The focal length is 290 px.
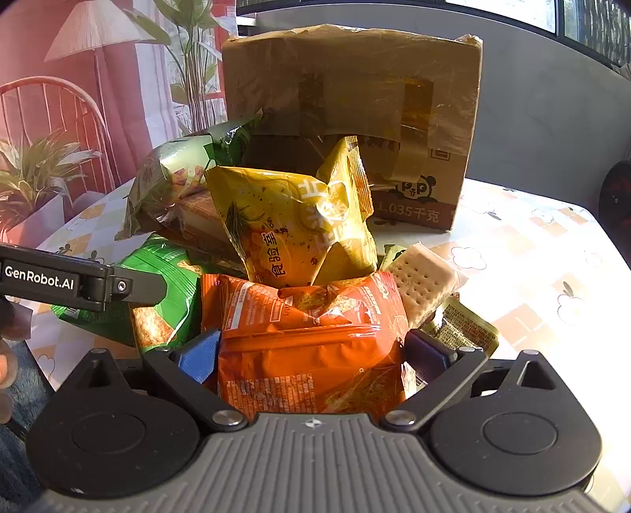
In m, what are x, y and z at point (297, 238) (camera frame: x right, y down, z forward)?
(-0.010, -0.015, 0.186)

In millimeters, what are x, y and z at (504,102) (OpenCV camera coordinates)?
(936, -784, 1062)

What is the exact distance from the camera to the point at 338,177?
194 mm

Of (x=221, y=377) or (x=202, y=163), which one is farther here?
(x=202, y=163)

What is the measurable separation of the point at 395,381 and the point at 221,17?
941 mm

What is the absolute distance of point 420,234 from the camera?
12.49 inches

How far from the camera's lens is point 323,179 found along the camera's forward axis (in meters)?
0.197

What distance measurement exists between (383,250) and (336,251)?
11.9 centimetres

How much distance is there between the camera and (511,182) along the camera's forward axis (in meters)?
1.308

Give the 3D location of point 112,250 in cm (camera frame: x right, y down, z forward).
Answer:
(-26.0, -1.4, 31.7)

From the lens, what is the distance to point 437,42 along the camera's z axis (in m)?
0.199

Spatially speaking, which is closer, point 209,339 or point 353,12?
point 209,339

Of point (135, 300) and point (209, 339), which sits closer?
point (209, 339)

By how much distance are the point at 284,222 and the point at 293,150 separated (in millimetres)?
176

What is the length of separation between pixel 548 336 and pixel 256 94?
390 mm

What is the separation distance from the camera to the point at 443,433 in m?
0.048

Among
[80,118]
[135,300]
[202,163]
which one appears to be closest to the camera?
[135,300]

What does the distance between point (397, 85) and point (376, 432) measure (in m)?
0.287

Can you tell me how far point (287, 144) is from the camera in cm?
32.3

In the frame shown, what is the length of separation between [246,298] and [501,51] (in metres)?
1.565

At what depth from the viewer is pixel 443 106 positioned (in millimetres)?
237

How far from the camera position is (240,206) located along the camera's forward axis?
18.9cm

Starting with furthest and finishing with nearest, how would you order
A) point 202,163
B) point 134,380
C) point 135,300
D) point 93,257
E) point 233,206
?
point 93,257
point 202,163
point 233,206
point 135,300
point 134,380
